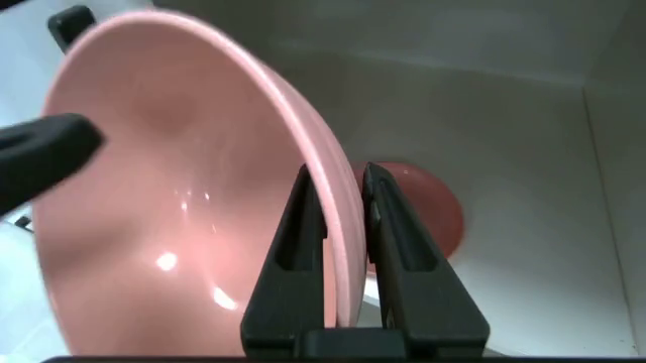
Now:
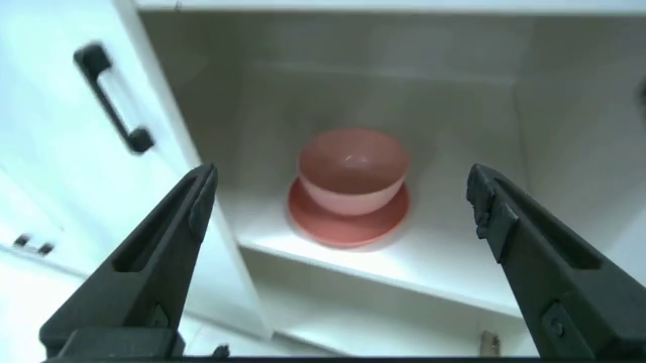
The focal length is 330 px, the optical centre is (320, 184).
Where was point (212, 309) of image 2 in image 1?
hidden
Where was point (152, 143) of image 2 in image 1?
hidden
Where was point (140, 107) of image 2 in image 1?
hidden
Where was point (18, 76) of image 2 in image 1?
out of view
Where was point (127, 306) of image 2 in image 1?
on the gripper
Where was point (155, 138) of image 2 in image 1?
hidden
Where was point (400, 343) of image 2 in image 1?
out of view
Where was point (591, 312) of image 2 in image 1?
on the gripper
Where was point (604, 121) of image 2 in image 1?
out of view
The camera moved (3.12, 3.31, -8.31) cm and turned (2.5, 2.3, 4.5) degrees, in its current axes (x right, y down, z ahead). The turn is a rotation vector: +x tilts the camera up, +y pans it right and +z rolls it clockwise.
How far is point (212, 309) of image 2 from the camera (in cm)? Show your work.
Same point in image 1: hidden, so can't triangulate
Depth ≈ 60.5 cm
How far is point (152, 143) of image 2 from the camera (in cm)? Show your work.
Same point in image 1: hidden, so can't triangulate
Depth ≈ 32.0 cm
